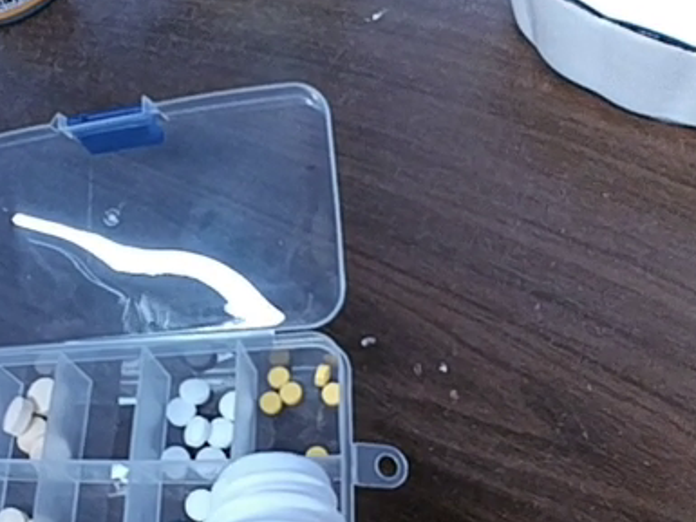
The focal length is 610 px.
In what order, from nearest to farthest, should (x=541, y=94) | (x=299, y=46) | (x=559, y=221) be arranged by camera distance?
(x=559, y=221)
(x=541, y=94)
(x=299, y=46)

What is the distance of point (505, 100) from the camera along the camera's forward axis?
213 mm

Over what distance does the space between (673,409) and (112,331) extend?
0.154 meters

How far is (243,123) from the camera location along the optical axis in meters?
0.161

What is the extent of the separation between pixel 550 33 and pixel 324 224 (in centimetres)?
11.3

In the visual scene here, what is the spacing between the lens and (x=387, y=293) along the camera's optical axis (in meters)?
0.173

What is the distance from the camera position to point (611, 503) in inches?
5.27

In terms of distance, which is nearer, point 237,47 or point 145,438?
point 145,438

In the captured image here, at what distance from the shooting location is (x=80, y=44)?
10.54 inches

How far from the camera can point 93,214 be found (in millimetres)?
166

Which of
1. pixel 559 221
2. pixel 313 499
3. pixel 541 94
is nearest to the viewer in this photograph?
pixel 313 499

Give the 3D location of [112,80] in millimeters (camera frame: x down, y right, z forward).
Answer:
(-80, -99, 245)

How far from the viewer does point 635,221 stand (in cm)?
17.9

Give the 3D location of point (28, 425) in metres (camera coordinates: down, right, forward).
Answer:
(0.046, -0.090, 0.152)

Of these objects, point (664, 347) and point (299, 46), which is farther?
point (299, 46)

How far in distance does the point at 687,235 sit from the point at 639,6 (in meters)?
0.117

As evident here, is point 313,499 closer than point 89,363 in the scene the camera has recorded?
Yes

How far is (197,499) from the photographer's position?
0.140 metres

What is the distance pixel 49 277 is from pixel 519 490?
0.467 feet

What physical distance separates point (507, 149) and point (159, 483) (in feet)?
0.486

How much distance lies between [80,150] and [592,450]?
0.531 ft

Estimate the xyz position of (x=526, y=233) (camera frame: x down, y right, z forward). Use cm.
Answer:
(-0.9, 5.4, 18.0)

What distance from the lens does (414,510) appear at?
0.138m
